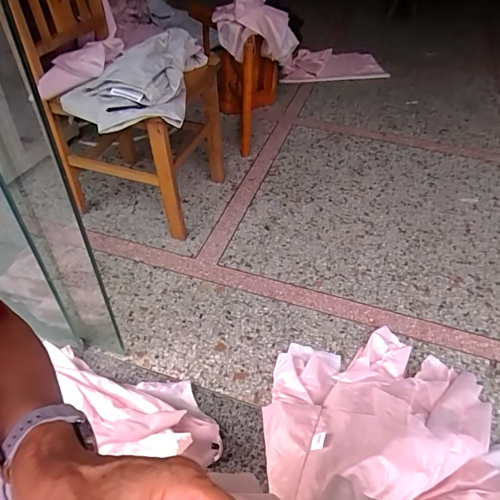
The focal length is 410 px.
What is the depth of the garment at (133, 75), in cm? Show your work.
Endpoints: (69, 115), (186, 30)
True size ≈ 37.0 cm
Size in pixels = √((186 - 69)² + (115 - 30)²) = 145 px
Depth = focal length × true size / size in pixels = 410 × 37.0 / 145 = 104.6 cm
